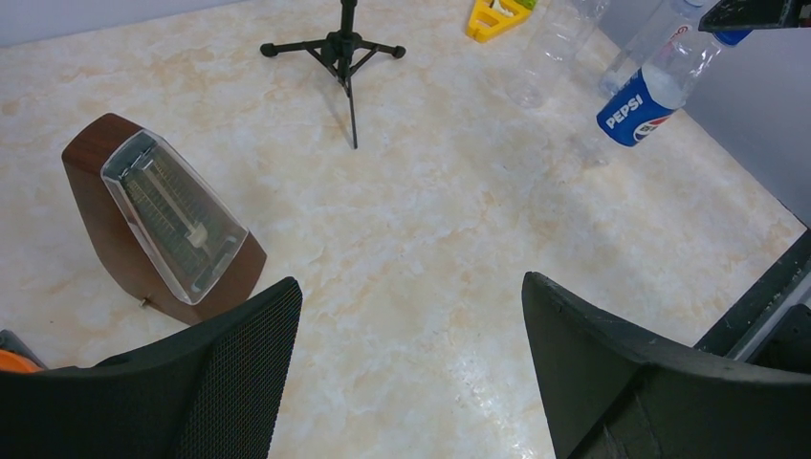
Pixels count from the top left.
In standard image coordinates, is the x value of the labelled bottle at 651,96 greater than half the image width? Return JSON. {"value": "yes"}
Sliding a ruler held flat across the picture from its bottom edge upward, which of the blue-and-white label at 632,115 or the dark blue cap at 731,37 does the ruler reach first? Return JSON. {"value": "the blue-and-white label"}
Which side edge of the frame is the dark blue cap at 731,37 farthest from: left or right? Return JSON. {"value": "left"}
